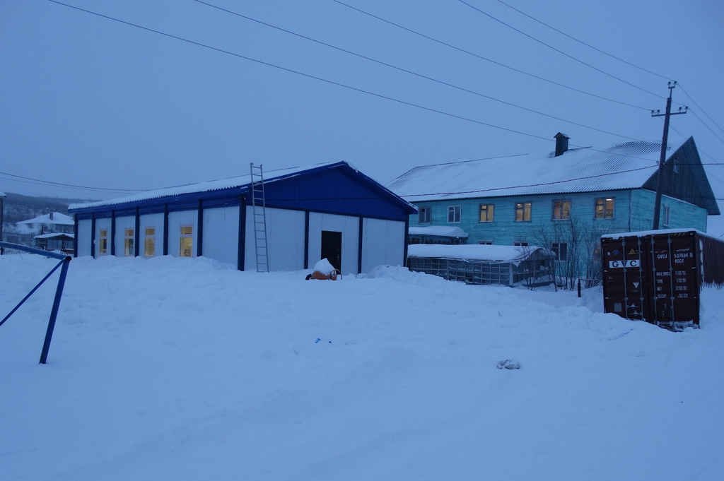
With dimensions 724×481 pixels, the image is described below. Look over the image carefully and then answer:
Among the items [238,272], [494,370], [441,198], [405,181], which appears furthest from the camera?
[405,181]

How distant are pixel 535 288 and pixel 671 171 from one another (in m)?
18.4

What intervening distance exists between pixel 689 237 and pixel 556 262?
20.2m

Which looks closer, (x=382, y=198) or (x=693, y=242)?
(x=693, y=242)

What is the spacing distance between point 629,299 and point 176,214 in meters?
18.1

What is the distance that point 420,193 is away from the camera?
145ft

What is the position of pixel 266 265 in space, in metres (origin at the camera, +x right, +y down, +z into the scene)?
(-3.79, 1.01, 18.73)

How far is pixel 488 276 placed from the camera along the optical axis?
29.1 meters

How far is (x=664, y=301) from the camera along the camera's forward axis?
45.3ft

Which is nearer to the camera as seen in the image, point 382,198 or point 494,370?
point 494,370

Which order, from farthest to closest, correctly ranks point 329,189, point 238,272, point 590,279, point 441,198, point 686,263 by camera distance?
point 441,198 → point 590,279 → point 329,189 → point 238,272 → point 686,263

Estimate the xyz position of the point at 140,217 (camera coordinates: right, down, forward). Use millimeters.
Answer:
(-11093, -1168, 23719)

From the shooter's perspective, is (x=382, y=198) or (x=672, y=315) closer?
(x=672, y=315)

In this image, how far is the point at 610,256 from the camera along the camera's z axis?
49.4 feet

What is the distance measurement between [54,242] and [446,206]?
58.8 m

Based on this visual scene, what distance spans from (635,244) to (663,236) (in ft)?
2.52

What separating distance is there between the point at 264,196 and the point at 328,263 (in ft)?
11.9

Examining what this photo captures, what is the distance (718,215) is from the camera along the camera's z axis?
46.6 metres

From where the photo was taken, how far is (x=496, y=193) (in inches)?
1496

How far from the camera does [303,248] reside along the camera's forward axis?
1980 cm

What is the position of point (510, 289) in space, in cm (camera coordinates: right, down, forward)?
(732, 240, 2330)

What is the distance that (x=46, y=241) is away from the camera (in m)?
58.2

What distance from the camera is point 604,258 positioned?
1526 cm
